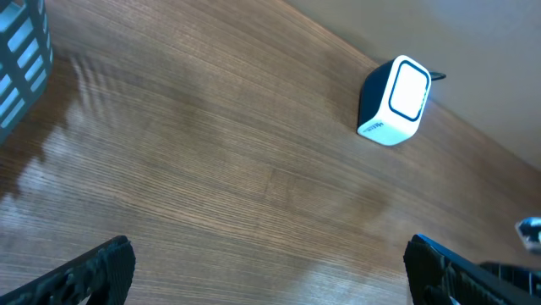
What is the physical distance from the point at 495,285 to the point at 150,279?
29.5cm

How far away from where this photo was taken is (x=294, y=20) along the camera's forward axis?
17.96 inches

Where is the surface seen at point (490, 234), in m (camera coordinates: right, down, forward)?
(0.475, 0.174, 0.587)

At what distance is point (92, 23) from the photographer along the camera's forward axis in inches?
12.15

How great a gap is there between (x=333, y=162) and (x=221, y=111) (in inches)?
7.39

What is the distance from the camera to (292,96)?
41.9 cm

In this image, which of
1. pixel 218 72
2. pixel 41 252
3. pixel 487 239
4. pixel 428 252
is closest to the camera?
pixel 428 252

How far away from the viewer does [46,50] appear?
0.24 m

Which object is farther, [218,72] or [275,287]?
[218,72]

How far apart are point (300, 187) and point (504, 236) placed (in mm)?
550

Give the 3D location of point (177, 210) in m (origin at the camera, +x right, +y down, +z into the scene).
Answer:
(-0.105, 0.063, 0.305)

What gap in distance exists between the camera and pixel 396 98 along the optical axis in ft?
1.38

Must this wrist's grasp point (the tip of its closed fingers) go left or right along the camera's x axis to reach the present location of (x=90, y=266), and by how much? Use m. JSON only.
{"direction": "left", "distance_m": 0.048}

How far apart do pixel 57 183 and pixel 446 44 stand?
1.939 ft

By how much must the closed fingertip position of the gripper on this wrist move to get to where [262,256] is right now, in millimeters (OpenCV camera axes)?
(-10, 93, 244)

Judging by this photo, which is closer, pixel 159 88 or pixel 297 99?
pixel 159 88

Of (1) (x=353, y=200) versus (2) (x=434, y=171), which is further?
(2) (x=434, y=171)

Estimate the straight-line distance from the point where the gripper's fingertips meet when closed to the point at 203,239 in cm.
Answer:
23.8

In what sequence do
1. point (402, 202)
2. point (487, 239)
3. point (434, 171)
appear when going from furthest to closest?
point (487, 239), point (434, 171), point (402, 202)

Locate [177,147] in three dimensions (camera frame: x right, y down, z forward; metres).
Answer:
(-0.109, -0.007, 0.321)

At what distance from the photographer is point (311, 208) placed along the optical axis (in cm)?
38.9

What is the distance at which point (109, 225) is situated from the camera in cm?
27.3

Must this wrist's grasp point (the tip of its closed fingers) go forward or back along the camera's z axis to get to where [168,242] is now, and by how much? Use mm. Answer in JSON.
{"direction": "forward", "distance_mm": 199}

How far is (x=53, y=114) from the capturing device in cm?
27.2

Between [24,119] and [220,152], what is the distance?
19.4 cm

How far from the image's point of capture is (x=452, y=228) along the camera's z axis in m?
0.53

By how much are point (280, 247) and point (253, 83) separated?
0.23 metres
